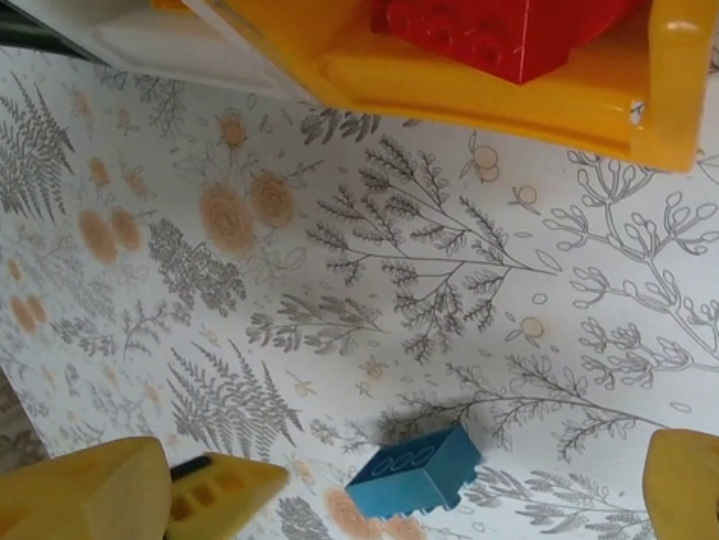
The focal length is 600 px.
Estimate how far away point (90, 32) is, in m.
0.240
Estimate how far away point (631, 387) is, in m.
0.218
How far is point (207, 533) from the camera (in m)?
0.227
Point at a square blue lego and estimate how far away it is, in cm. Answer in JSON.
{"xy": [417, 475], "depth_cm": 25.7}
